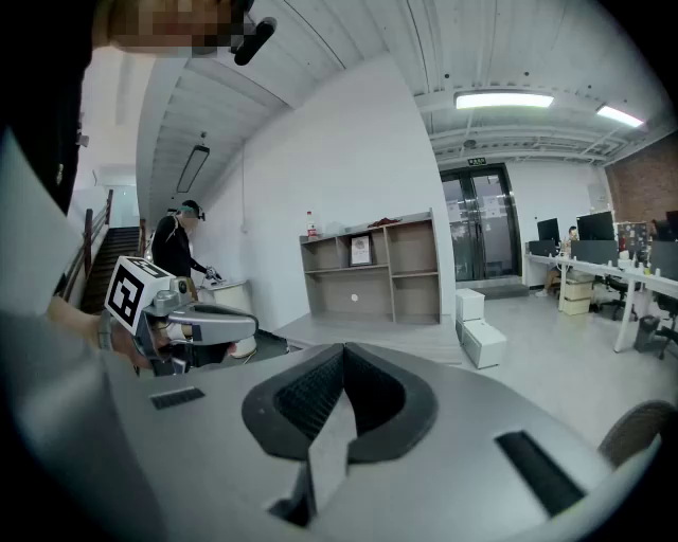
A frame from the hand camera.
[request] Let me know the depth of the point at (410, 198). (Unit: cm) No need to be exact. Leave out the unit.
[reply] 88
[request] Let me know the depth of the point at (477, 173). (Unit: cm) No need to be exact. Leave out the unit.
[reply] 241
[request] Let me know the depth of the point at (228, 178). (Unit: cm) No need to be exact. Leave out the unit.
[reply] 205
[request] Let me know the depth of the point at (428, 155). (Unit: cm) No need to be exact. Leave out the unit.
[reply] 78
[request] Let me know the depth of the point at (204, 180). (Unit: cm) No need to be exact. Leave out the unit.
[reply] 236
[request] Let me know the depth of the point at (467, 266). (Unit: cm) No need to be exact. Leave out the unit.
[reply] 283
